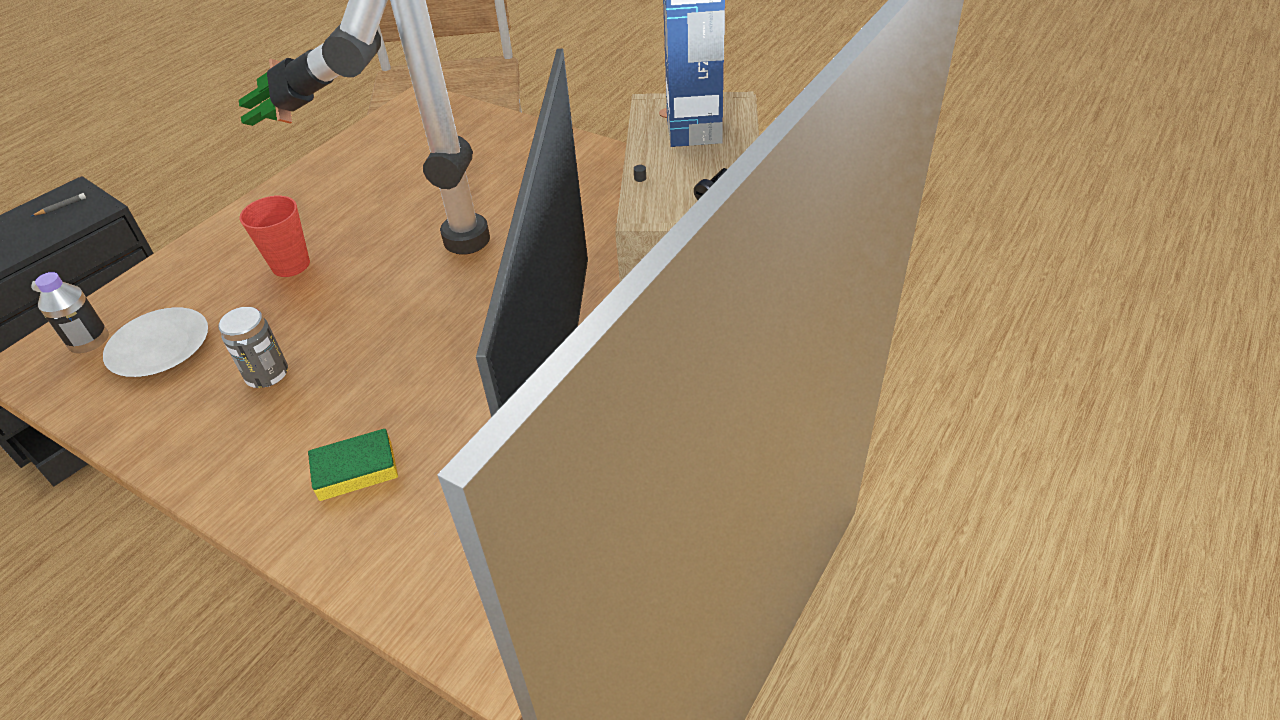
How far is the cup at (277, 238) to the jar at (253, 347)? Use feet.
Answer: approx. 0.8 ft
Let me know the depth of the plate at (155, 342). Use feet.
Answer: approx. 4.3 ft
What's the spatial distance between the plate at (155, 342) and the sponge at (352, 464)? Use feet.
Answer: approx. 1.5 ft
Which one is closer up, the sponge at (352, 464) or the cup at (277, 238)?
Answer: the sponge
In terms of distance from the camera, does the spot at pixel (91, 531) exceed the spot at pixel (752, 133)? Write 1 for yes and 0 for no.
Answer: 1
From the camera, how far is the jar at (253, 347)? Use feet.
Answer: approx. 3.9 ft
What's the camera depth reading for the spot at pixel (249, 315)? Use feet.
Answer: approx. 3.9 ft
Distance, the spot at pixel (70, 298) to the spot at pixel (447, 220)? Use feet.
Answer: approx. 1.8 ft
